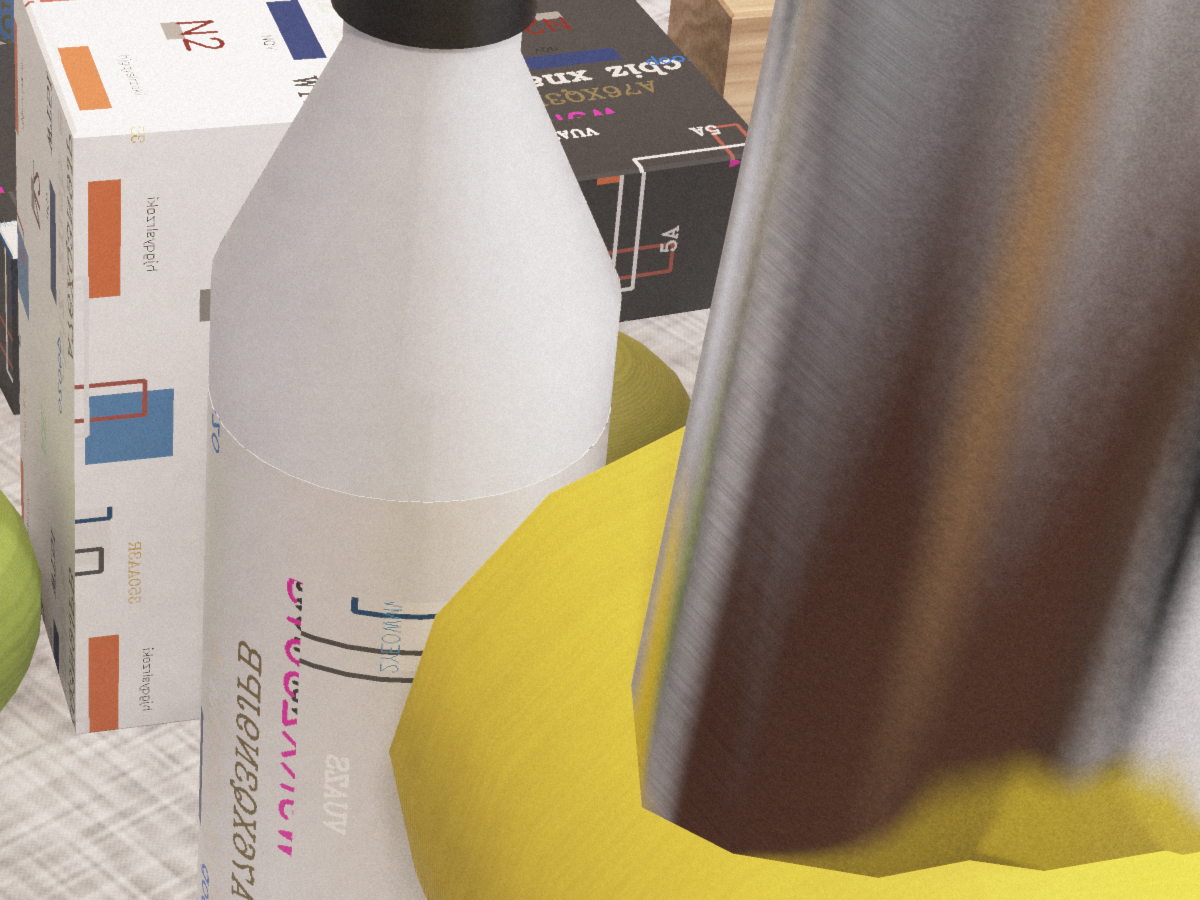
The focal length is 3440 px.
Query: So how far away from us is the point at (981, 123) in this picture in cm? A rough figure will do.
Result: 34 centimetres
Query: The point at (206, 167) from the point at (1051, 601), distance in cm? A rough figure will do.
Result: 25 centimetres
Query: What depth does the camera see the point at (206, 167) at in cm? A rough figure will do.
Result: 58 centimetres
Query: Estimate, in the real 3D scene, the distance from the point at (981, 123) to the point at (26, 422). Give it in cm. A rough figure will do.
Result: 35 centimetres
